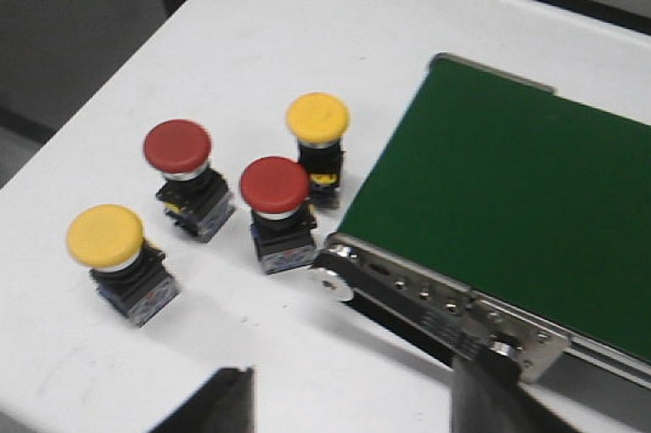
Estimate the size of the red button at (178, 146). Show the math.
Actual size ~ 3.7 cm
Edges: (144, 146), (211, 146)
Size in pixels = 211 - 144 = 67 px
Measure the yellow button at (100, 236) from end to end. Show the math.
Actual size ~ 3.7 cm
Edges: (67, 236), (142, 236)
Size in pixels = 142 - 67 = 75 px
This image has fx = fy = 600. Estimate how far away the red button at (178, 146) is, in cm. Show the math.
Distance from the camera = focal length * actual size / size in pixels = 600 * 3.7 / 67 = 33.1 cm
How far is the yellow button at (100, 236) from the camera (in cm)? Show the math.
Distance from the camera = focal length * actual size / size in pixels = 600 * 3.7 / 75 = 29.6 cm
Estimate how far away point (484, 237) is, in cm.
31.6
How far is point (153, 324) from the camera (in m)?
0.364
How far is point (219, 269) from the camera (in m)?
0.383
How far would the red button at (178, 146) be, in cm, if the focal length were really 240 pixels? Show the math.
Distance from the camera = focal length * actual size / size in pixels = 240 * 3.7 / 67 = 13.3 cm
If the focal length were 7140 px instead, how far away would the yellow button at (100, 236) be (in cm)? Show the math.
Distance from the camera = focal length * actual size / size in pixels = 7140 * 3.7 / 75 = 352.2 cm
